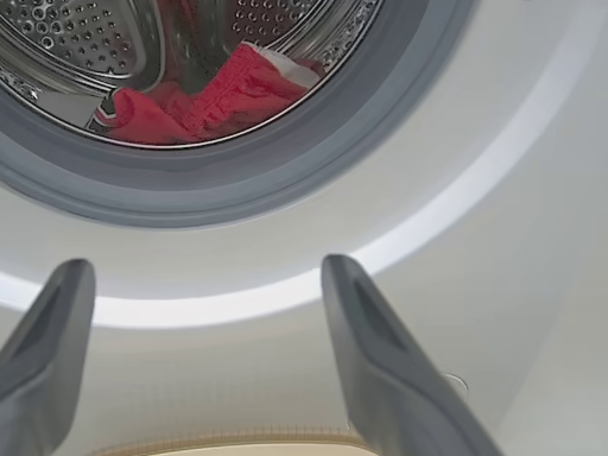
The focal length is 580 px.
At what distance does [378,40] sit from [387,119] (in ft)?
0.156

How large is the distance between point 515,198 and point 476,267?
0.063 m

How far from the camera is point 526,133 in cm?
38.4

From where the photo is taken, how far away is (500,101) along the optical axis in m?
0.375

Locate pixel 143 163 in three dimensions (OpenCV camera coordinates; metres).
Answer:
(-0.103, -0.042, 0.362)

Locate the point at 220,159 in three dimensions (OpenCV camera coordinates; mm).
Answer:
(-54, -44, 371)

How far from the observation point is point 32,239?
0.362m

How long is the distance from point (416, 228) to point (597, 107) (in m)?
0.129

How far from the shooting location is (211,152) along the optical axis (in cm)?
36.9

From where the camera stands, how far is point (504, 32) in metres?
0.344

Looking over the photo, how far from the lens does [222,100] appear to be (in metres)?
0.395

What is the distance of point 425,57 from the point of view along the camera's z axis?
13.67 inches

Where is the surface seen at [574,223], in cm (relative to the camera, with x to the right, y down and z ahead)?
(18.4, -0.3, 43.5)

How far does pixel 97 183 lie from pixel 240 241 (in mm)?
108

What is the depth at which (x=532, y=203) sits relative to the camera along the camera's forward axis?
1.364 feet

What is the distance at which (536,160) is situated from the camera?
39.1cm

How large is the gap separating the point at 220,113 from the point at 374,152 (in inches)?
4.17

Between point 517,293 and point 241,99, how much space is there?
0.259 metres
